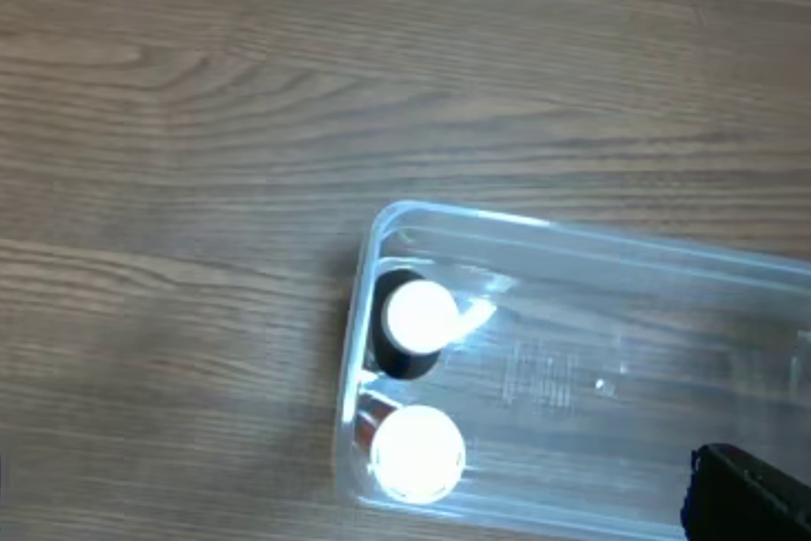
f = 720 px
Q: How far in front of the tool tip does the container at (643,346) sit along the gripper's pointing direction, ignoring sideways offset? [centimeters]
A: 27.2 centimeters.
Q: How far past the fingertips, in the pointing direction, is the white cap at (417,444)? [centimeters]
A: 12.4 centimeters.
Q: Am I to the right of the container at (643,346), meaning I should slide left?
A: No.
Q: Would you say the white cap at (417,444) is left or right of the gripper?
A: Right.
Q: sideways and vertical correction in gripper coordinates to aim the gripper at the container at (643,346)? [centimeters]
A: Right by 17.9 centimeters, down by 18.2 centimeters.
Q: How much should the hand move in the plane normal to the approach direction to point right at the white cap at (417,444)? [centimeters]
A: Right by 2.9 centimeters, down by 11.5 centimeters.
